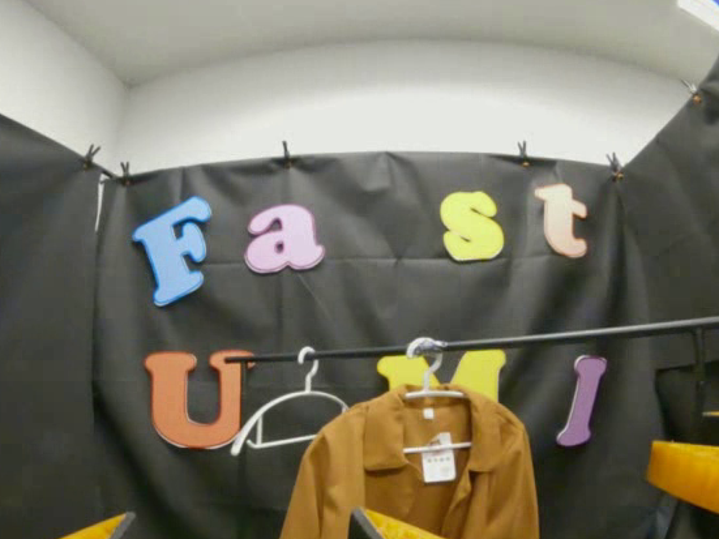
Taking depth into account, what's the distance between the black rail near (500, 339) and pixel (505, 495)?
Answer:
28.1 centimetres
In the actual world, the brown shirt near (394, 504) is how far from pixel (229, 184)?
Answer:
105.0 centimetres
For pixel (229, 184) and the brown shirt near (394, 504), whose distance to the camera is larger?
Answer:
pixel (229, 184)
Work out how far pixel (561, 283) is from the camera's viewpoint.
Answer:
110.0 centimetres
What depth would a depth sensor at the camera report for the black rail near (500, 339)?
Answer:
55.3 centimetres
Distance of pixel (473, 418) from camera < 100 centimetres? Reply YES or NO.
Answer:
YES
